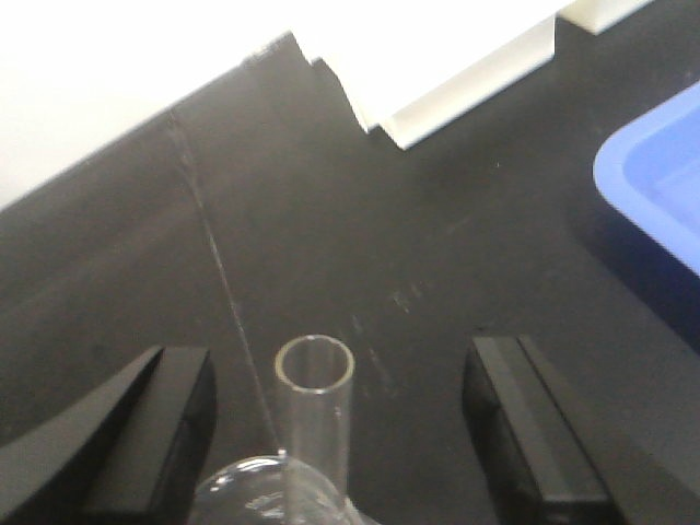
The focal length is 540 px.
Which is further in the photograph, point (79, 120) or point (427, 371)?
point (79, 120)

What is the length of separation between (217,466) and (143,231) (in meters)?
0.247

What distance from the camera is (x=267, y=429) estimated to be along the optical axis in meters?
0.312

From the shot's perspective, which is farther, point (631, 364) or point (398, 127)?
point (398, 127)

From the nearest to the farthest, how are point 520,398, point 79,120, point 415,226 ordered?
1. point 520,398
2. point 415,226
3. point 79,120

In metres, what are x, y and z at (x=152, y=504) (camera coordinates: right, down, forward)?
(-0.025, 0.035, 0.073)

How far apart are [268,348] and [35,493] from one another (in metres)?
0.287

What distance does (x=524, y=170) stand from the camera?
348mm

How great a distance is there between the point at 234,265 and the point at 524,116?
0.235 meters

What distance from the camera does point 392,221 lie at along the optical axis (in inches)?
14.52

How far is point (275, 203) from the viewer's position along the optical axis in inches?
17.03

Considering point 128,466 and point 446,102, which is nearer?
point 128,466

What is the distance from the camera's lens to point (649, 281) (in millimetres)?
275

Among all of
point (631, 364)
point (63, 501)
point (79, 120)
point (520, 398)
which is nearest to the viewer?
point (63, 501)

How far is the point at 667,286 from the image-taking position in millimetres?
270

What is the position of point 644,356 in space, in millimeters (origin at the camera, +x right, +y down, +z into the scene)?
(141, 52, 254)

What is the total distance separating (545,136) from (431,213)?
9.0 centimetres

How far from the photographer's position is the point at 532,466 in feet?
0.256

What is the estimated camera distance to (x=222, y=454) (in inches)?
12.34

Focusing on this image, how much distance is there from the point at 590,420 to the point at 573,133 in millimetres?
303

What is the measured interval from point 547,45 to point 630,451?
0.358 m

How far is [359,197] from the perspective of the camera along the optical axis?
0.397 meters

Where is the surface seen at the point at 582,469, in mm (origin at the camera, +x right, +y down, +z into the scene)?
(33, 32, 76)
